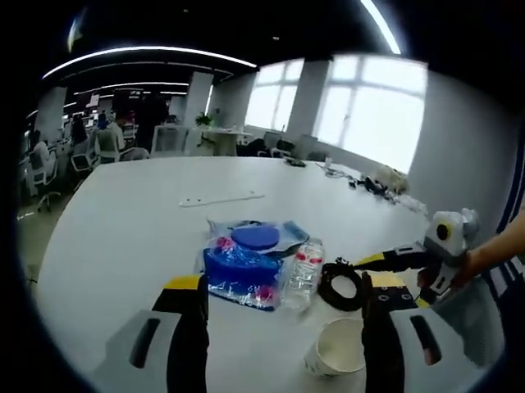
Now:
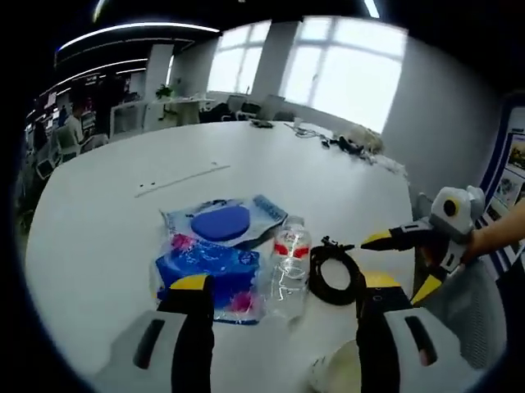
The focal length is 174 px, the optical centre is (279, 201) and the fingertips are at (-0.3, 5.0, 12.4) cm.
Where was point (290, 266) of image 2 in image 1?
[306, 269]
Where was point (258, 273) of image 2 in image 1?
[281, 271]
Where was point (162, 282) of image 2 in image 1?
[204, 268]
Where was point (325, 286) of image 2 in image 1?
[334, 294]
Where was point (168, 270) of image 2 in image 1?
[212, 259]
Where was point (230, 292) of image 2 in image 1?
[256, 283]
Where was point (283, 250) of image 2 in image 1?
[302, 257]
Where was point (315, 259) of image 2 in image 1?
[327, 274]
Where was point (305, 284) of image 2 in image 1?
[316, 285]
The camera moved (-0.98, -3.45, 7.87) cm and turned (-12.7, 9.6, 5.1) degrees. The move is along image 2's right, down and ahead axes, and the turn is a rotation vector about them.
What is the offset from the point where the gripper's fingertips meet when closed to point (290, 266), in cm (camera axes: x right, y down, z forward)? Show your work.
In image 1: (306, 269)
Lens distortion: small
Without the rotation = (306, 269) rotated by (12.7, -9.6, -5.1) degrees = (280, 226)
Shift in y = 226 - 266 = -40 px
Pixels from centre = 226 - 201 = 25 px
Depth = (focal length × move down - pixels from centre × move ahead) / shift = (174 × (-3.45) - 25 × 7.87) / (-40) = (-600.3 - 196.75) / (-40) = -797.05 / (-40) = 19.9 cm
Right of the camera ≈ 1.3 cm
Down from the camera ≈ 7.8 cm
From the fingertips = (right, down, depth) - fingertips = (1.3, 7.8, 19.9) - (-0.3, 5.0, 12.4) = (1.6, 2.8, 7.5) cm
Between the fingers? no
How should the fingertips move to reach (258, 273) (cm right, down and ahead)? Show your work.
In image 1: (281, 271)
Lens distortion: small
Without the rotation = (281, 271) rotated by (12.7, -9.6, -5.1) degrees = (257, 230)
Shift in y = 230 - 273 = -43 px
Pixels from centre = 230 - 201 = 29 px
Depth = (focal length × move down - pixels from centre × move ahead) / shift = (174 × (-3.45) - 29 × 7.87) / (-43) = (-600.3 - 228.23) / (-43) = -828.53 / (-43) = 19.3 cm
Right of the camera ≈ -2.5 cm
Down from the camera ≈ 8.4 cm
From the fingertips = (right, down, depth) - fingertips = (-2.5, 8.4, 19.3) - (-0.3, 5.0, 12.4) = (-2.2, 3.4, 6.9) cm
Between the fingers? no
